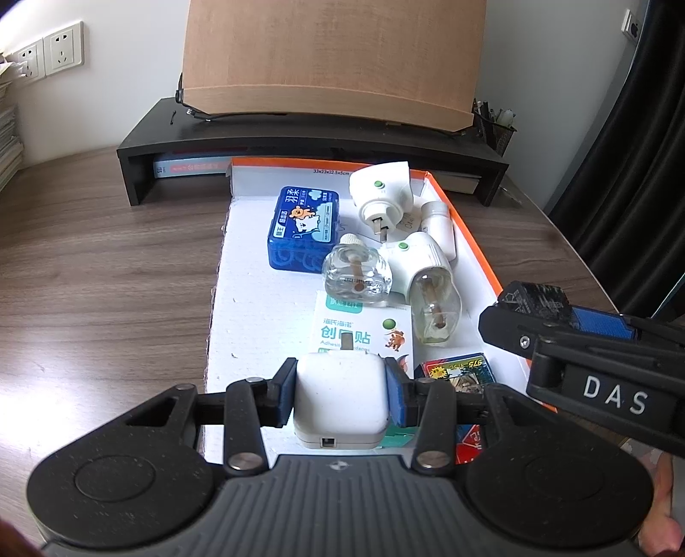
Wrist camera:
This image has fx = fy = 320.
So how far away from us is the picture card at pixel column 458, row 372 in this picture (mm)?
~212 mm.
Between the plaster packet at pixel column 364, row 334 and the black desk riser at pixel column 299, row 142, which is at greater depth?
The black desk riser.
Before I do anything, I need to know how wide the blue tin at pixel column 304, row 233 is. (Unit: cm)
~5.7 cm.
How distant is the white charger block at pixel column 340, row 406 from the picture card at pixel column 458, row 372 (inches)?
~4.9 in.
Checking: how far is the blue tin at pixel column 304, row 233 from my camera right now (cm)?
~26.0 cm.
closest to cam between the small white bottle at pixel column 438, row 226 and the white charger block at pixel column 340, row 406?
The white charger block.
